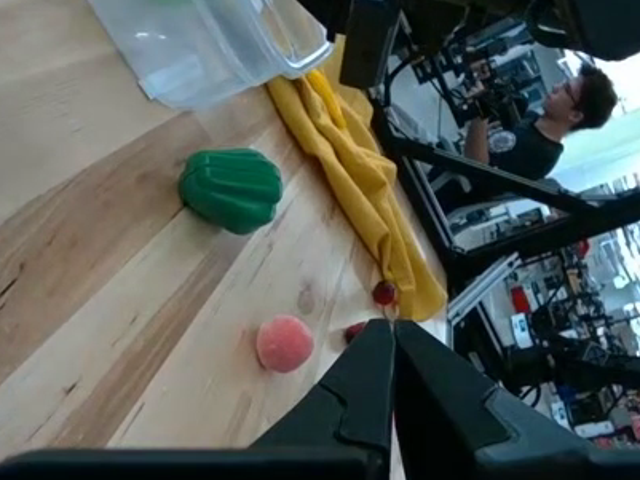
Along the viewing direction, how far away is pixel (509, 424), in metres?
Looks like 0.06 m.
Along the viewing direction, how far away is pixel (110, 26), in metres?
Looks like 0.28 m.
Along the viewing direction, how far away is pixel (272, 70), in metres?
Looks like 0.27 m.
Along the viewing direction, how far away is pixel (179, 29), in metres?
Looks like 0.27 m.
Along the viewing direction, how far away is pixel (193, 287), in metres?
Looks like 0.28 m.
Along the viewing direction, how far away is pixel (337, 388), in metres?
Looks like 0.07 m.
